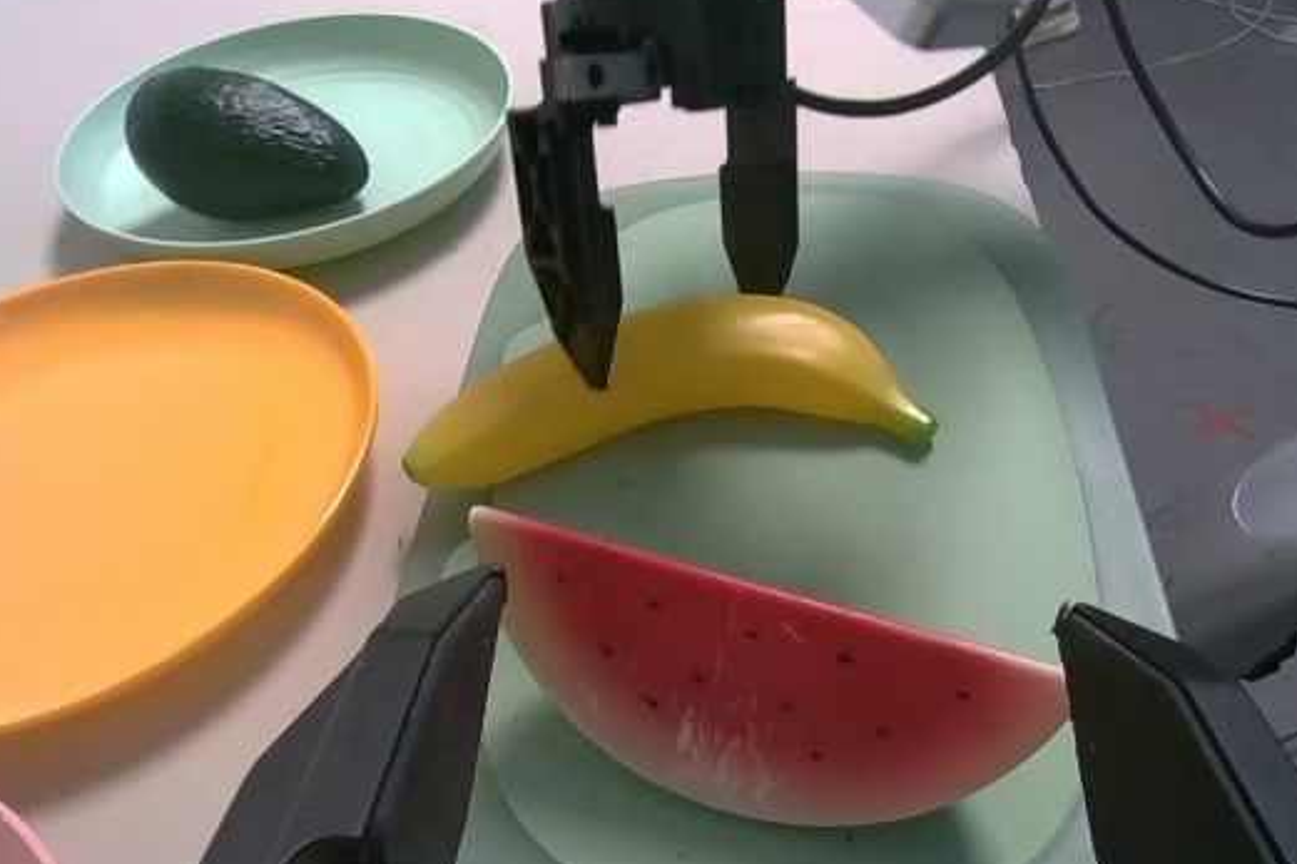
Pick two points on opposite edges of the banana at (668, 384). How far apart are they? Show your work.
Actual size ≈ 12.6 cm
Edges: (443, 406), (887, 363)
Size in pixels = sqrt((887 - 443)^2 + (406 - 363)^2) = 446 px
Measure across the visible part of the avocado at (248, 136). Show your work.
Actual size ≈ 5.3 cm
Edges: (228, 218), (263, 80)
Size in pixels = sqrt((263 - 228)^2 + (218 - 80)^2) = 142 px
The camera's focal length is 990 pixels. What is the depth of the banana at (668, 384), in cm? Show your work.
Depth = focal length * actual size / size in pixels = 990 * 12.6 / 446 = 28.0 cm
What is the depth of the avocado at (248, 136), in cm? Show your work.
Depth = focal length * actual size / size in pixels = 990 * 5.3 / 142 = 37.0 cm
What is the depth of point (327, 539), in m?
0.284
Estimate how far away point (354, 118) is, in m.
0.434
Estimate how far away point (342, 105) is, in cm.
44.1
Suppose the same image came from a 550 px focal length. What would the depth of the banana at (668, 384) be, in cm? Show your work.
Depth = focal length * actual size / size in pixels = 550 * 12.6 / 446 = 15.5 cm
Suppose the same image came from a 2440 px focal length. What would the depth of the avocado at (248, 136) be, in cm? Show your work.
Depth = focal length * actual size / size in pixels = 2440 * 5.3 / 142 = 91.1 cm
